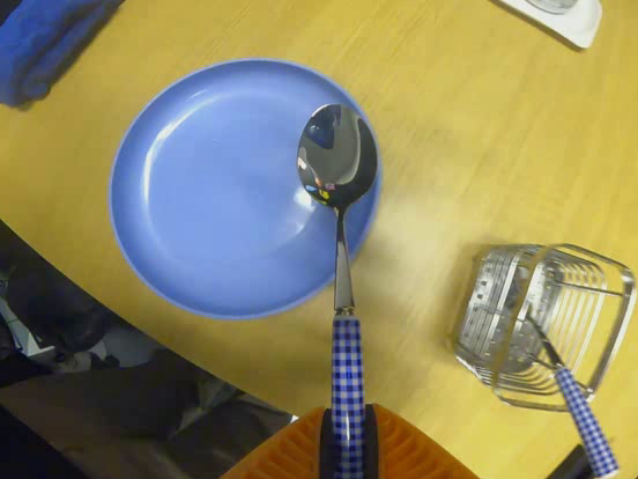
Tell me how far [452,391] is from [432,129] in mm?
237

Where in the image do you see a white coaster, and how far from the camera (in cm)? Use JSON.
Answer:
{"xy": [576, 26], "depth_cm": 25.1}

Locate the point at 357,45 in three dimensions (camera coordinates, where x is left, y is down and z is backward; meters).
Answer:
(-0.028, -0.186, -0.277)

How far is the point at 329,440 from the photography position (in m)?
0.111

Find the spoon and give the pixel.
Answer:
[339,182]

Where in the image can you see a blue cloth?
(46, 36)

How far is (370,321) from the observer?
0.897 feet

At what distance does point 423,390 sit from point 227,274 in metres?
0.182

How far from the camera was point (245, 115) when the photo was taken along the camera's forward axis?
0.272m

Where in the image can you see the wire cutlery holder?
(546,319)

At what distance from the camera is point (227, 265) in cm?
27.0

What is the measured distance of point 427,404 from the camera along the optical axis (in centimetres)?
26.6

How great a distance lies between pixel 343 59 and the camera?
278 millimetres

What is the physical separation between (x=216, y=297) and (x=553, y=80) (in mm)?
346

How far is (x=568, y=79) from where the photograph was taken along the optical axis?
257mm

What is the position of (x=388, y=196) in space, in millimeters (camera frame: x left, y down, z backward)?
(-51, -37, -274)

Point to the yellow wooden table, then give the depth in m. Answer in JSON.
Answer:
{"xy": [458, 100], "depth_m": 0.268}

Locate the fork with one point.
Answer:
(570,395)

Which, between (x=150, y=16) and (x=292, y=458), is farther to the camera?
(x=150, y=16)

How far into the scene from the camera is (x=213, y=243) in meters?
0.274

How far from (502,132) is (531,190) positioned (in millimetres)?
57

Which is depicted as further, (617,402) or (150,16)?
(150,16)

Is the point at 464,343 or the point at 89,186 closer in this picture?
the point at 464,343
